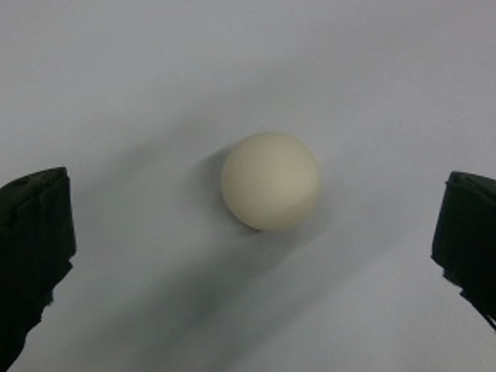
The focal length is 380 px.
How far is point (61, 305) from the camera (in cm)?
15.1
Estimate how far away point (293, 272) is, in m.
0.16
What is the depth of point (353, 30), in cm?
20.8
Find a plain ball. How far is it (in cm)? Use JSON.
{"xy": [271, 173], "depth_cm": 13.7}
